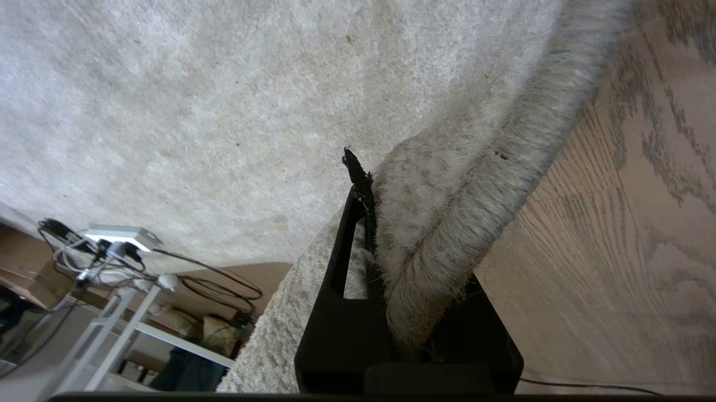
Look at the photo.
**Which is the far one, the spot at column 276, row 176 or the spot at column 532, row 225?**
The spot at column 276, row 176.

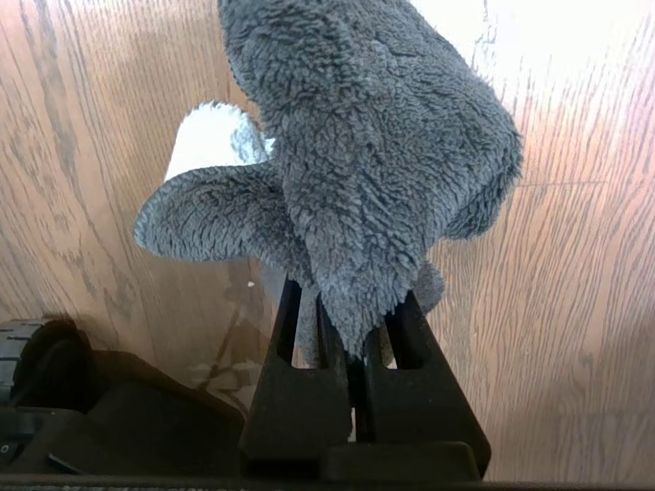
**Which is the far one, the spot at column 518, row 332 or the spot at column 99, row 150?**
The spot at column 518, row 332.

